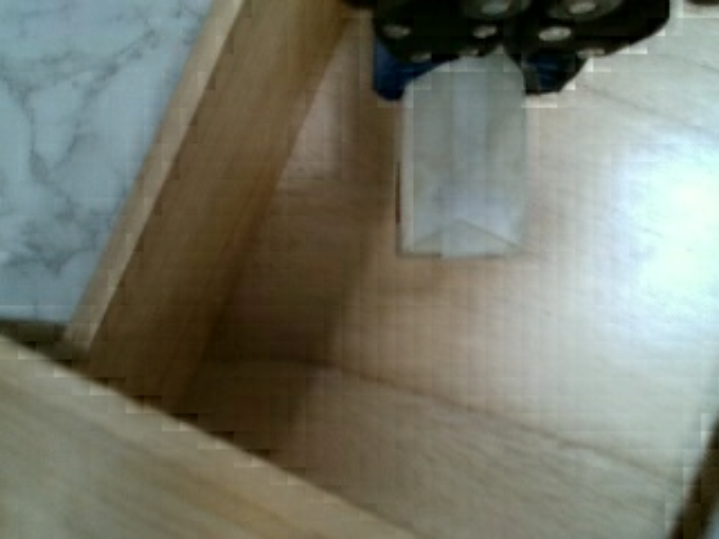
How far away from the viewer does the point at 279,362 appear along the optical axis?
0.26m

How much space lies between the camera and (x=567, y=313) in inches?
9.68

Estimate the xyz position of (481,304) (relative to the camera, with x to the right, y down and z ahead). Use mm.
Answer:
(44, 12, 251)

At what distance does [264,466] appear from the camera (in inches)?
6.04

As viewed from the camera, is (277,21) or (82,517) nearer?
(82,517)

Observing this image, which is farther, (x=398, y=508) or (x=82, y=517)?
(x=398, y=508)

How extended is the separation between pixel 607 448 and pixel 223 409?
13.6 centimetres

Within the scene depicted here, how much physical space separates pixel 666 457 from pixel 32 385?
0.20 meters

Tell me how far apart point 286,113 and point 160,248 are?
79 mm

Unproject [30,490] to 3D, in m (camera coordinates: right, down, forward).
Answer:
(-0.077, 0.052, 0.160)

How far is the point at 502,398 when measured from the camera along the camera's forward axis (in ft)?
0.81

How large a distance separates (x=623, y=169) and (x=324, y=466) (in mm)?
149

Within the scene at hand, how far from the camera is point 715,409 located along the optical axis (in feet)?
0.77

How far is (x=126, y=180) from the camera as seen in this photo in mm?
308

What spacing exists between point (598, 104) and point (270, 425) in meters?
0.17

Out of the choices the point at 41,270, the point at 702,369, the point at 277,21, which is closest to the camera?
the point at 277,21

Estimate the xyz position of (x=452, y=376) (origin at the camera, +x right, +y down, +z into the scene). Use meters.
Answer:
(0.033, 0.038, 0.249)

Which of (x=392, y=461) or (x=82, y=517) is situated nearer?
(x=82, y=517)

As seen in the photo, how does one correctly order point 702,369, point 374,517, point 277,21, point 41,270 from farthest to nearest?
point 41,270 → point 702,369 → point 277,21 → point 374,517

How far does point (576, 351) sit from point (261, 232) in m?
0.12

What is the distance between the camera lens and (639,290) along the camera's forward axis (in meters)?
0.24

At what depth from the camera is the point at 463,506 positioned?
243 mm

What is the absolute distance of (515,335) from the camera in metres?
0.25
